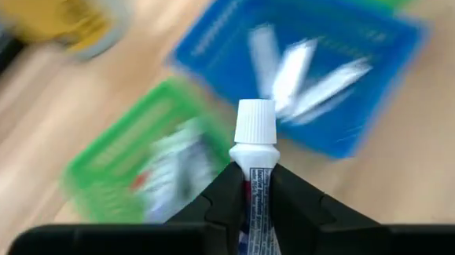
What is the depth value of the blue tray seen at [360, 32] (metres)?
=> approximately 0.200 metres
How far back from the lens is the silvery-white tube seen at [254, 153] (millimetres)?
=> approximately 98 millimetres
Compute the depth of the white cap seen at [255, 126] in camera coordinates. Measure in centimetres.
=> approximately 10.4 centimetres
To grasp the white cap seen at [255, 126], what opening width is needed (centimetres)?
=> approximately 1.6 centimetres
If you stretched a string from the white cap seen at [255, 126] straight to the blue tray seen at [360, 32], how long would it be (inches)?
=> approximately 6.0 inches
